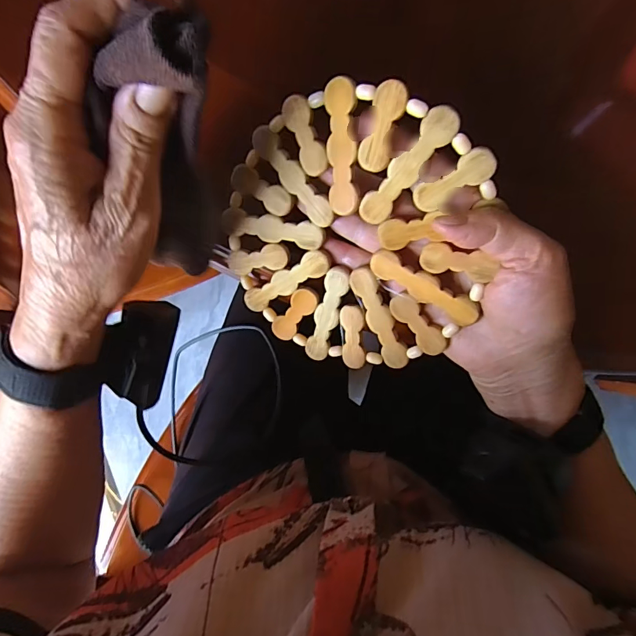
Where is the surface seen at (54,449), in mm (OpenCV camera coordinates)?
(-154, 77, 251)

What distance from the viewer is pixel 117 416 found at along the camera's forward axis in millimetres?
997

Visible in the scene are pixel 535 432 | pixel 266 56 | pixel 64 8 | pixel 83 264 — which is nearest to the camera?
pixel 64 8

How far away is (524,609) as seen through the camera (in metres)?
0.209

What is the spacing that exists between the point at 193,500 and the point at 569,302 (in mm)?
375

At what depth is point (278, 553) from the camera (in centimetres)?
23.7

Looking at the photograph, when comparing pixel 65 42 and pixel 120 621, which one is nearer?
pixel 65 42

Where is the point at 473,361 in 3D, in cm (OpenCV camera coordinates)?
(9.0, 2.5, 24.9)

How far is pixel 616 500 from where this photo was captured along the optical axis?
0.279m

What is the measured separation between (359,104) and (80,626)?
284mm

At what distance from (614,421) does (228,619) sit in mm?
1060

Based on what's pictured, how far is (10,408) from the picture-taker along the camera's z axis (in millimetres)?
239

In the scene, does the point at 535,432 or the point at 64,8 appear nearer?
the point at 64,8

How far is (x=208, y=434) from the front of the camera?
462 millimetres

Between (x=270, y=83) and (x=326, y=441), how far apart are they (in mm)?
483

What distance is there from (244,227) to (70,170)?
109mm

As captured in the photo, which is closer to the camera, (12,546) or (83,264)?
(83,264)

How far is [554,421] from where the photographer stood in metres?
0.252

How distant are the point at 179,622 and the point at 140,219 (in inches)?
7.15

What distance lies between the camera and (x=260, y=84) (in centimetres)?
30.0

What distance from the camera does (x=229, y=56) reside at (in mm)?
300

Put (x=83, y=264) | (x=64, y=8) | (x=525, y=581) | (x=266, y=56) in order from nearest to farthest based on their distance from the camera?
(x=64, y=8) → (x=83, y=264) → (x=525, y=581) → (x=266, y=56)

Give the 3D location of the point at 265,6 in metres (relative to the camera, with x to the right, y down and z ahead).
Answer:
(-0.038, -0.225, 0.310)
